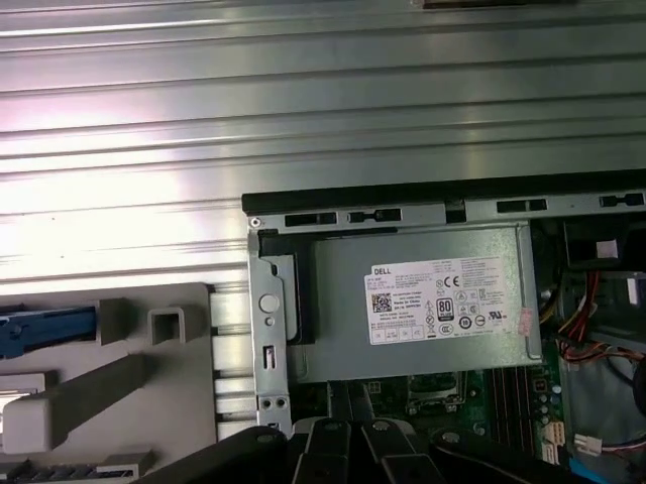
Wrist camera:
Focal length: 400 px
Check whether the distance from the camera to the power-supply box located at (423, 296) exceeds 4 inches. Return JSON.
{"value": true}
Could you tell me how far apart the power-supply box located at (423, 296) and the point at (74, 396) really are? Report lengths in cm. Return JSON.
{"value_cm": 22.6}
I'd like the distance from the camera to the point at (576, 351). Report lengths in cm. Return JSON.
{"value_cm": 34.0}
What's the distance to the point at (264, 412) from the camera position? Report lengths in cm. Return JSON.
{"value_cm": 19.7}
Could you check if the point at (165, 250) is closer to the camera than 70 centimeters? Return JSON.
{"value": true}
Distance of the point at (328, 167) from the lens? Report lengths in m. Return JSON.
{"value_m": 0.381}
